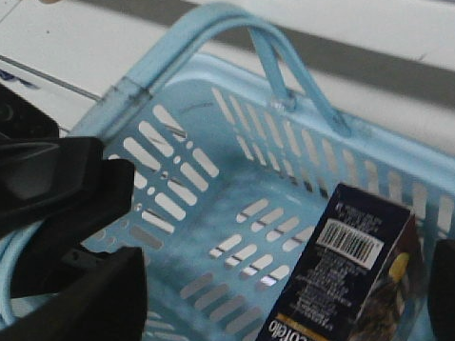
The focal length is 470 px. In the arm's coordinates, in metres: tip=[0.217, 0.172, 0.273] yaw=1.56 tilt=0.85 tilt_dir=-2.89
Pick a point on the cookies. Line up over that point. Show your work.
Cookies: pixel (348, 282)
Where the gripper would land: (349, 328)
Gap right in the picture ≈ 0.001 m
Gap up in the picture ≈ 0.020 m
Picture right, in the arm's axes = (cos(yaw), sin(yaw)) = (cos(1.56), sin(1.56)) = (0.011, 1.000)
Picture up, in the arm's axes = (-sin(yaw), cos(yaw)) = (-1.000, 0.011)
Move = gap right × picture right + gap up × picture up = 0.001 × (0.011, 1.000) + 0.020 × (-1.000, 0.011) = (-0.020, 0.001) m
Target = tip + move = (0.217, 0.172) + (-0.020, 0.001) = (0.197, 0.173) m
Distance to move = √((-0.020)² + 0.001²) = 0.02002 m
Lined up before the move (within 0.02 m)? 0.02002 ≥ 0.02, so no
